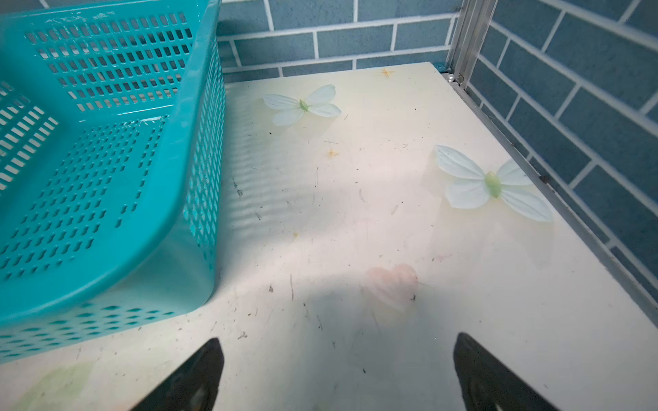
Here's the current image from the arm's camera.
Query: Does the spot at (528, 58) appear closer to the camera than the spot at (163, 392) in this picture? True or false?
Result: false
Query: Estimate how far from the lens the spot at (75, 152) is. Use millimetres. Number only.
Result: 274
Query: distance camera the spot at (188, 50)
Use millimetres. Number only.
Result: 288
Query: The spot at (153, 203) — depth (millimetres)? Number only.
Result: 96
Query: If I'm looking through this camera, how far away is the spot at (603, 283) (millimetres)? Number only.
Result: 163
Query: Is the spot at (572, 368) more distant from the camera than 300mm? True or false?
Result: false
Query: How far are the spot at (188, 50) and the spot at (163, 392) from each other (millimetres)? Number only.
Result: 351
